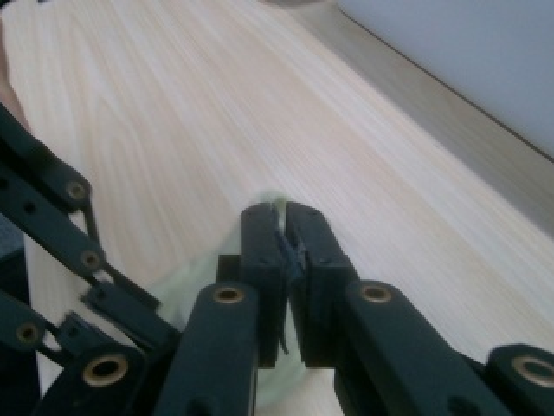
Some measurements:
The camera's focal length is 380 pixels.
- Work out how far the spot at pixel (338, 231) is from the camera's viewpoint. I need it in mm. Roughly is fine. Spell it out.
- one hundred eighty-two millimetres
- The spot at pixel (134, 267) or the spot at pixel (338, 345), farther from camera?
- the spot at pixel (134, 267)
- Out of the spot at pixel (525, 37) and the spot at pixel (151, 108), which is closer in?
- the spot at pixel (525, 37)
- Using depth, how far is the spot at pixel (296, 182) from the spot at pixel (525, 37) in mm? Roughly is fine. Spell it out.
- one hundred fourteen millimetres
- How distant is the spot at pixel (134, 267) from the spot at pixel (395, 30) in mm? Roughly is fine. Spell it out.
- two hundred six millimetres
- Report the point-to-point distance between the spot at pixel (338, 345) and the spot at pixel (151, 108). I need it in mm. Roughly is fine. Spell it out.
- two hundred twenty-three millimetres
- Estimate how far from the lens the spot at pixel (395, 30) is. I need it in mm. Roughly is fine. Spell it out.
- two hundred thirty-six millimetres
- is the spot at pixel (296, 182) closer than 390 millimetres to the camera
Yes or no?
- yes
